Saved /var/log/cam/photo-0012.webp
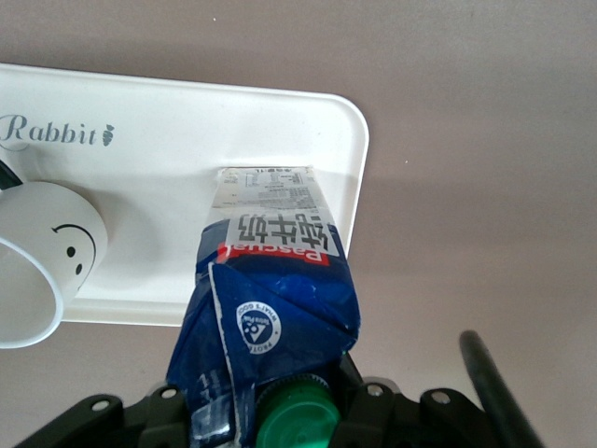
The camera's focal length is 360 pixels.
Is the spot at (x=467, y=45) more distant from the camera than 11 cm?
Yes.
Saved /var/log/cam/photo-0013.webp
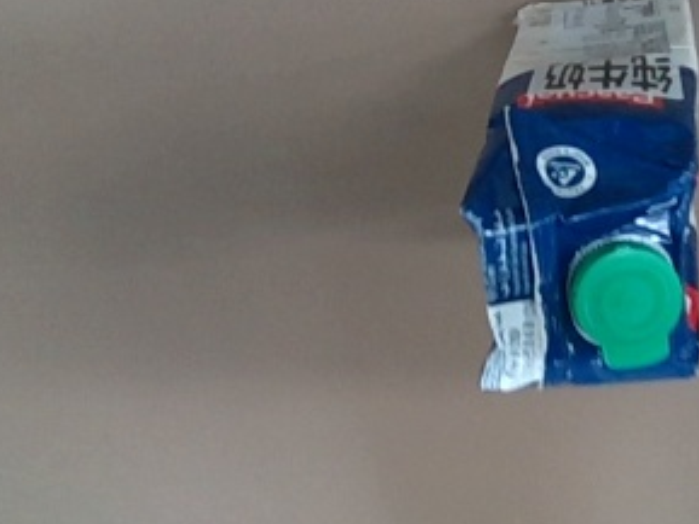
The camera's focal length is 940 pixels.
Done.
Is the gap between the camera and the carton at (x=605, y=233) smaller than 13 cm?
No.
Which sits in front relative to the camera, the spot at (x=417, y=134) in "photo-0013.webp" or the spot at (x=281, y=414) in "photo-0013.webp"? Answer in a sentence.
Between the spot at (x=417, y=134) in "photo-0013.webp" and the spot at (x=281, y=414) in "photo-0013.webp", the one more in the foreground is the spot at (x=417, y=134) in "photo-0013.webp".
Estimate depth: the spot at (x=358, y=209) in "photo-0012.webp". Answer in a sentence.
The spot at (x=358, y=209) in "photo-0012.webp" sits 31.0 cm from the camera.
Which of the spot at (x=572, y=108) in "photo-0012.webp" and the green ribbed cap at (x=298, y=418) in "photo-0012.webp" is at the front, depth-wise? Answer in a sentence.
Between the spot at (x=572, y=108) in "photo-0012.webp" and the green ribbed cap at (x=298, y=418) in "photo-0012.webp", the one that comes first in depth is the green ribbed cap at (x=298, y=418) in "photo-0012.webp".
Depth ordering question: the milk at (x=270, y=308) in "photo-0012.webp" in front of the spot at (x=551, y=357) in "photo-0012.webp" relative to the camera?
Yes.
